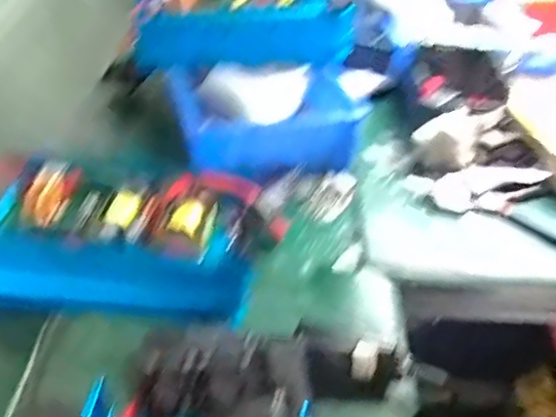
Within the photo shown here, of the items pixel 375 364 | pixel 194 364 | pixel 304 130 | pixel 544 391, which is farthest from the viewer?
pixel 544 391

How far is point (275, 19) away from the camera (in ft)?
2.408

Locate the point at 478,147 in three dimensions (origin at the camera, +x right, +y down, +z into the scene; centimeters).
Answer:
(25.1, -7.6, 72.5)

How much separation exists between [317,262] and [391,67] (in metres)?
0.396

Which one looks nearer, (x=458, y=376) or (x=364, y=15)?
(x=364, y=15)

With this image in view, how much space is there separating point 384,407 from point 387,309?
108 millimetres

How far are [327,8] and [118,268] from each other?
1.367ft

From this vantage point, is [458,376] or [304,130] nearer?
[304,130]

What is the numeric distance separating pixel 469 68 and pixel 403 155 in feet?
0.578

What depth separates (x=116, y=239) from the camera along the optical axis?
51.0cm

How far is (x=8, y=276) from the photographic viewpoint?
20.11 inches

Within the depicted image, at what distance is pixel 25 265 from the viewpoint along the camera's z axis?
0.512m

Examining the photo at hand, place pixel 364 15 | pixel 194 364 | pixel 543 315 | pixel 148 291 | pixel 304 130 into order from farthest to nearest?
pixel 364 15, pixel 304 130, pixel 543 315, pixel 148 291, pixel 194 364

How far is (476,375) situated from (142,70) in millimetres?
839

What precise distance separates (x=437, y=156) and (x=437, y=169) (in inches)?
1.01

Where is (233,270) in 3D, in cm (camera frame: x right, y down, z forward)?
(-3.9, 5.5, 50.9)

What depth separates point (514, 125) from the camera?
0.716m

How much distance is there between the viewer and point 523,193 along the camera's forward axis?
2.155ft

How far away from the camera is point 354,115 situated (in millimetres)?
671

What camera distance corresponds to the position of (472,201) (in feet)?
2.158

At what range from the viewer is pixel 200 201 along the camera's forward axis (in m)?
0.551

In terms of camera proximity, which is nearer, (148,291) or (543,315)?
(148,291)

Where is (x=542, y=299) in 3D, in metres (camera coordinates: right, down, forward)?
(0.269, 0.093, 0.590)
